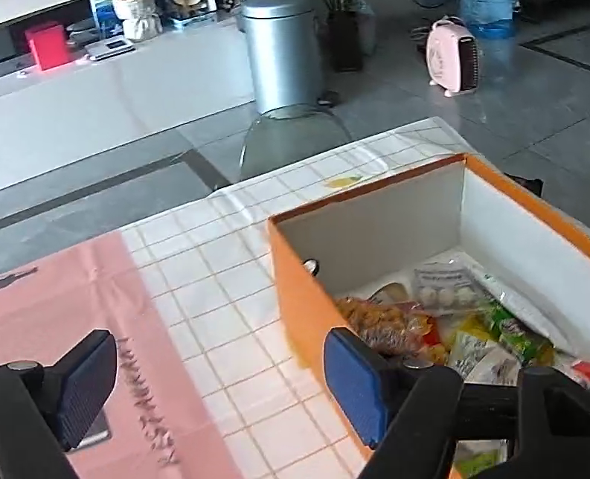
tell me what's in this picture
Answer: a black gripper is held over a table with a pink and white checked covering, next to an open container of packaged items, with a metal bin and a small pink appliance on the grey floor behind.
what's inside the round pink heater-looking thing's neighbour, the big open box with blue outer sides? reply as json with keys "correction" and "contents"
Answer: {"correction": "the open box has orange outer sides, not blue", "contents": "assorted packets in plastic wrapping"}
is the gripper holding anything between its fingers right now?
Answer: no, it isn't gripping anything.
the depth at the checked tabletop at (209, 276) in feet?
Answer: 1.9 ft
